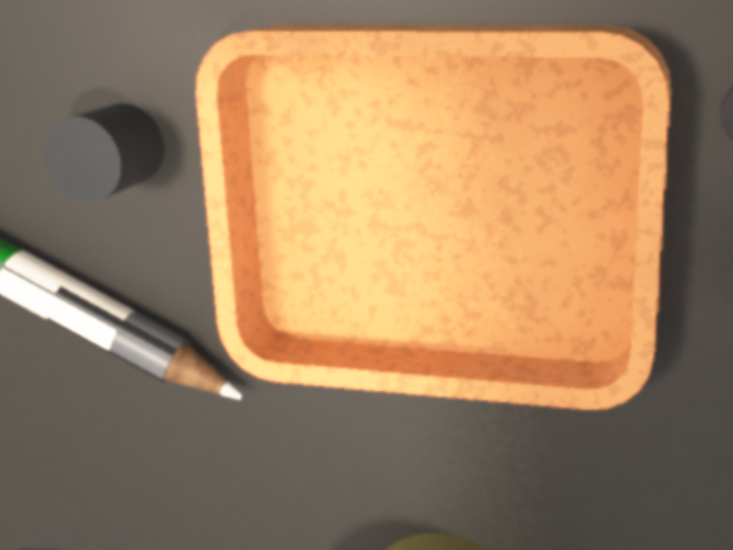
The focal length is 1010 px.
<question>Please report the distance between the lens and the cylinder near (102, 150).</question>
<answer>About 344 mm from the camera.</answer>
<question>In the actual world, pixel (78, 510) is how far from the cylinder near (102, 150)?</question>
<answer>About 172 mm apart.</answer>
<question>Depth to the marker near (71, 304), please.</question>
<answer>383 mm or so.</answer>
<question>Can you tell how far the tray near (439, 208) is from the camera?</question>
<answer>The depth is 342 mm.</answer>
<question>I'm trying to tell which is farther from the camera, pixel (669, 512) or pixel (78, 510).</question>
<answer>Pixel (78, 510) is the farther one.</answer>
<question>camera to pixel (156, 332) distance pls</question>
<answer>About 382 mm.</answer>
<question>Checking: how far is pixel (232, 108) from my camera right now?</question>
<answer>I'd say 341 mm.</answer>
<question>Find the distance between pixel (435, 360) and the camera.</question>
<answer>Approximately 349 mm.</answer>
